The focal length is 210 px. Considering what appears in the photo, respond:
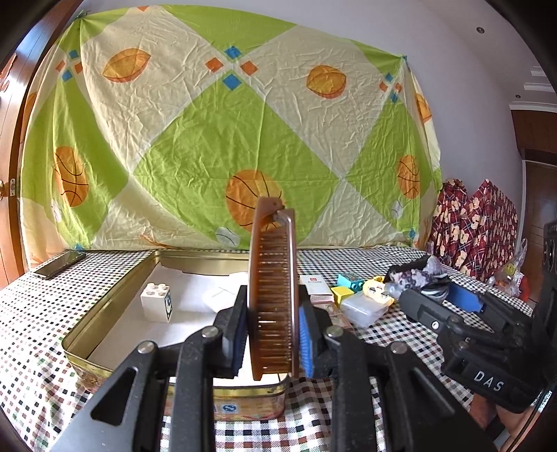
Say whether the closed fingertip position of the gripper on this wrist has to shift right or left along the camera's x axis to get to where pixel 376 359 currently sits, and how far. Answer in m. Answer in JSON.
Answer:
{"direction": "right", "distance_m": 0.040}

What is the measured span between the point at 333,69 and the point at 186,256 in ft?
2.143

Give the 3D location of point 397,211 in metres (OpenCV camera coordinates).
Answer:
(0.433, -0.092, 0.644)

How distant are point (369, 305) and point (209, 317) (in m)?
0.226

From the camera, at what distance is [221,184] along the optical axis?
0.477m

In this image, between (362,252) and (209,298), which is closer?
(209,298)

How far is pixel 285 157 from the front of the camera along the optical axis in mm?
502

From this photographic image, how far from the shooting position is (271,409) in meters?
0.120

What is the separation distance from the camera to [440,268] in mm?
140

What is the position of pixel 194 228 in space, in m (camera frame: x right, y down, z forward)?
(-0.194, -0.022, 0.506)

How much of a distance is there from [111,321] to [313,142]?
0.566 m

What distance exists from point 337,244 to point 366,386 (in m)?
0.586

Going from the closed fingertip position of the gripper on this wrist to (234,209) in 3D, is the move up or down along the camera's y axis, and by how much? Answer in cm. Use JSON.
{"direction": "up", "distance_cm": 10.1}

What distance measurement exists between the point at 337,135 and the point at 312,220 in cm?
25.5

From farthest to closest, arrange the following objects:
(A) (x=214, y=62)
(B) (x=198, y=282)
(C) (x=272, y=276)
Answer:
(A) (x=214, y=62)
(B) (x=198, y=282)
(C) (x=272, y=276)

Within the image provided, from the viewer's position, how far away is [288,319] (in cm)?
9.9

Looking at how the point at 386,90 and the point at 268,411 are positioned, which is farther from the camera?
the point at 386,90

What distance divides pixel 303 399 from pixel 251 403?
0.192 feet

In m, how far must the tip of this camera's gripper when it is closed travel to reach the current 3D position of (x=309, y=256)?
0.436

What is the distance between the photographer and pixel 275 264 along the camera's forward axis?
0.108 metres

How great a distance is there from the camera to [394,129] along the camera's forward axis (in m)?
0.575

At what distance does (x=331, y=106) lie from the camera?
50.2 cm

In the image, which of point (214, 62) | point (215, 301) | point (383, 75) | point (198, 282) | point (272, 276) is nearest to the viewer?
point (272, 276)

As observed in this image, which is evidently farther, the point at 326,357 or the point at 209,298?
the point at 209,298

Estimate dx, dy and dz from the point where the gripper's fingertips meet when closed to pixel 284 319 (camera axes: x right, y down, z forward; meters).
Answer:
(0.006, 0.005, -0.031)

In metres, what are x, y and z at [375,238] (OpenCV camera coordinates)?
(0.339, 0.002, 0.640)

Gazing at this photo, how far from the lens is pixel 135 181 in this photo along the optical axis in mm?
429
